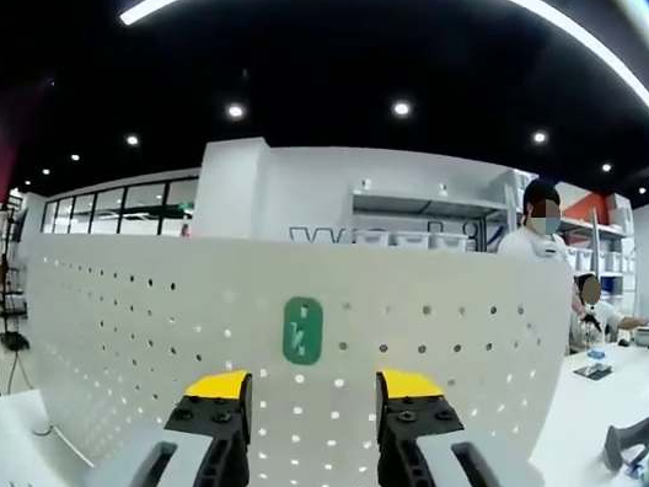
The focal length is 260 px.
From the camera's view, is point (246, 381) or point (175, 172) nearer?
point (246, 381)

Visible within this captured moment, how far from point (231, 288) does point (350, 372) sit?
0.097 m

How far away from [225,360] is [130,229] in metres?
4.519

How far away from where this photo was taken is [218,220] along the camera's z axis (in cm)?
251.0

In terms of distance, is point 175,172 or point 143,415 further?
point 175,172

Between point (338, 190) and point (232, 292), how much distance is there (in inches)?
103.87

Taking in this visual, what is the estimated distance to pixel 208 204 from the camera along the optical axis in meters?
2.550

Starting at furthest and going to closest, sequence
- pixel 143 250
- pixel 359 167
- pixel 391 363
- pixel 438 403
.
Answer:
pixel 359 167 → pixel 143 250 → pixel 391 363 → pixel 438 403

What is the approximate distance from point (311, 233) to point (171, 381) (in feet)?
8.237

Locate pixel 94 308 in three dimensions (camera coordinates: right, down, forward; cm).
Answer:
(-23.3, 6.3, 18.0)

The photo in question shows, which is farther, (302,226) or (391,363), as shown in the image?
(302,226)

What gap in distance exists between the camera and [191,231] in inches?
99.13

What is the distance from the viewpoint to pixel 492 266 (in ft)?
0.496

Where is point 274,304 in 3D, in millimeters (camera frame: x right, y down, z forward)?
(-32, 39, 162)

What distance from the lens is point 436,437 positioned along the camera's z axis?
5.2 cm

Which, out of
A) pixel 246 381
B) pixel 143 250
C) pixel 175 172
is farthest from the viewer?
pixel 175 172

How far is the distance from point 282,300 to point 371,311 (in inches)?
2.25

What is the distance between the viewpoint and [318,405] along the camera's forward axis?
0.150 meters

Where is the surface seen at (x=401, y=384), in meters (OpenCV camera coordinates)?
(0.031, 0.056, 0.090)

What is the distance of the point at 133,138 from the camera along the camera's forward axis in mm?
2468

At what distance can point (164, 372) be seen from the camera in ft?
0.537

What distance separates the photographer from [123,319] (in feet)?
0.570

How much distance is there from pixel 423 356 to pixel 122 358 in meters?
0.255
